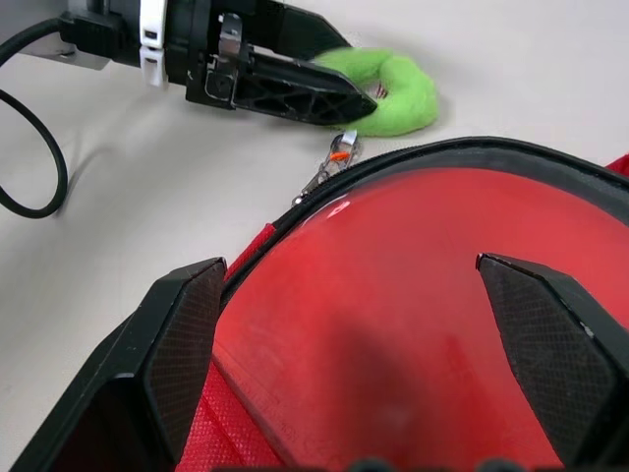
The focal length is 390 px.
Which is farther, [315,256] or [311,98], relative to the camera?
[311,98]

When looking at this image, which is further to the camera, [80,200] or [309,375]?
[80,200]

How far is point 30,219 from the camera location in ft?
0.762

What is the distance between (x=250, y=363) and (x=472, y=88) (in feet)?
0.689

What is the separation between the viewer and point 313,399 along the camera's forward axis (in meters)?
0.128

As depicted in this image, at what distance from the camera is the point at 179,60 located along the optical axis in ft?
0.625

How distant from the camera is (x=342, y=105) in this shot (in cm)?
21.3

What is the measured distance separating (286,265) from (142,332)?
0.284 feet

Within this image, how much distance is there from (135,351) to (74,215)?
20.4 centimetres

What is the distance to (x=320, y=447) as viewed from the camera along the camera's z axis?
0.120m

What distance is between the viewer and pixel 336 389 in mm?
129

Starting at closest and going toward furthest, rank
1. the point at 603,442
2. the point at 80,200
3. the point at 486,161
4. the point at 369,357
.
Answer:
the point at 603,442 → the point at 369,357 → the point at 486,161 → the point at 80,200

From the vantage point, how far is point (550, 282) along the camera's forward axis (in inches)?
2.98

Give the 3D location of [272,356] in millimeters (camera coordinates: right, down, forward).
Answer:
(-13, 43, 137)

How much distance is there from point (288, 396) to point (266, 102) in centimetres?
15.0

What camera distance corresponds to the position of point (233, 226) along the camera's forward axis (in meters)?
0.207

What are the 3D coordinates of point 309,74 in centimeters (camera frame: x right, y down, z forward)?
(0.0, -8.4, 20.1)

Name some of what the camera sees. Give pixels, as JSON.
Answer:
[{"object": "table tennis paddle", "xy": [432, 295]}]
